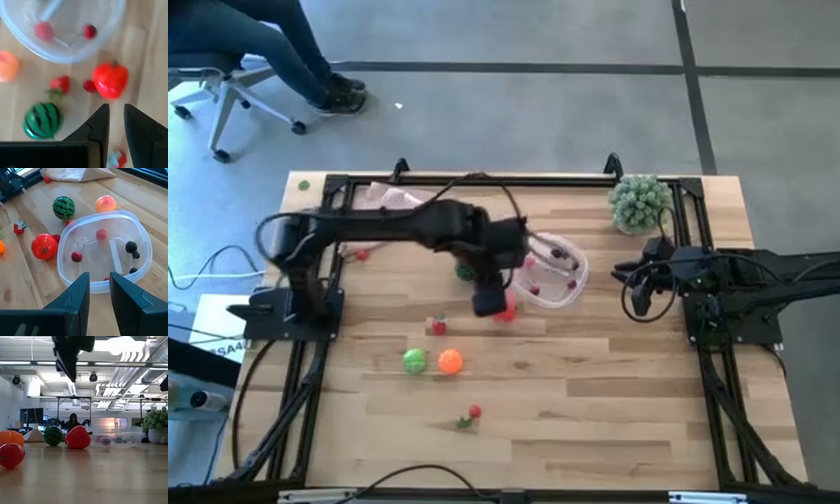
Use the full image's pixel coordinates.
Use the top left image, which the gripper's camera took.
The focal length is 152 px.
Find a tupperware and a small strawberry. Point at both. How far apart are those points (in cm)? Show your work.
Tupperware: at (109, 28), depth ≈ 27.0 cm
Small strawberry: at (59, 84), depth ≈ 24.7 cm
Difference across the image ≈ 12.9 cm
Depth difference = 27.0 - 24.7 = 2.3 cm
Distance = √(difference across the image² + depth difference²) = √(12.9² + 2.3²) = 13.1 cm
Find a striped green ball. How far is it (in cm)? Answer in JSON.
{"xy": [42, 120], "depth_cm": 22.2}
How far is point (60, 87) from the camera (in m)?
0.248
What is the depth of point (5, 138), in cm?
27.8
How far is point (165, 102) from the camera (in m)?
0.286
